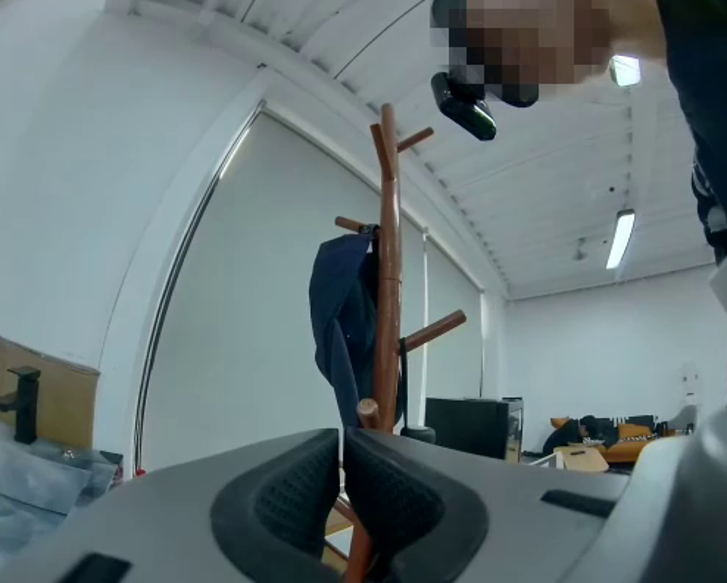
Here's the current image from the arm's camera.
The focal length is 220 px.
Which is the more distant of the stand at pixel <383, 287> and pixel <197, 379>? Reply in plain English.
=> Pixel <197, 379>.
Which is the more distant of pixel <486, 270> and pixel <424, 127>? Reply in plain English.
=> Pixel <486, 270>.
Which is the more distant of pixel <433, 243> and pixel <423, 361>? Reply in plain English.
=> Pixel <433, 243>.
Which is the more distant of pixel <495, 153> and pixel <184, 355>? Reply in plain English.
=> Pixel <495, 153>.
Determine the distance from the stand at pixel <383, 287> to pixel <486, 270>. Reply in plain English.
=> Around 3.38 m, point to point.
